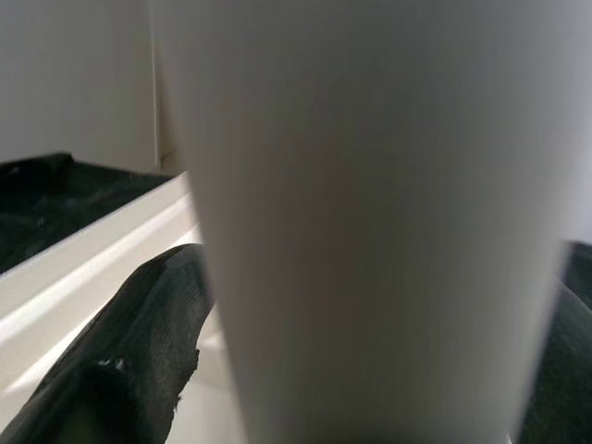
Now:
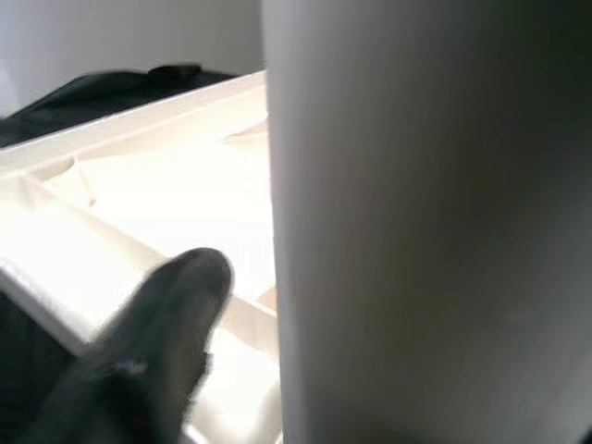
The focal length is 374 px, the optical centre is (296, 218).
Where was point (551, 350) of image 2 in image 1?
out of view
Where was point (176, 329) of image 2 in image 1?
on the gripper
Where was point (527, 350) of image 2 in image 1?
out of view
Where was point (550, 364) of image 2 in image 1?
out of view
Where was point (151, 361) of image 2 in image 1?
on the gripper
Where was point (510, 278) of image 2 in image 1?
out of view
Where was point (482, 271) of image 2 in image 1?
out of view
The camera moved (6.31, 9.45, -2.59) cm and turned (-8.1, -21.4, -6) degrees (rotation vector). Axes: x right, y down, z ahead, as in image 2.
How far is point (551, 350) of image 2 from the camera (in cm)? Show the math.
Same point in image 1: out of view, so can't triangulate
Estimated depth ≈ 9.1 cm
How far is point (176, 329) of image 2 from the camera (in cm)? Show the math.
Same point in image 1: it moves with the camera, so can't triangulate
Estimated depth ≈ 6.9 cm
